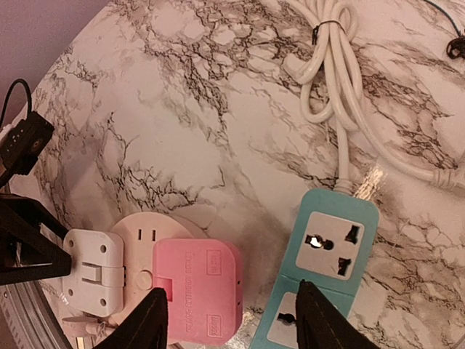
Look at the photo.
[request] To carry the teal power strip over to the pink adaptor, should the arm head toward the right side of the frame?
[reply] no
[request] Would a robot that believes the pink adaptor is further left than the teal power strip in this view be mistaken?
[reply] no
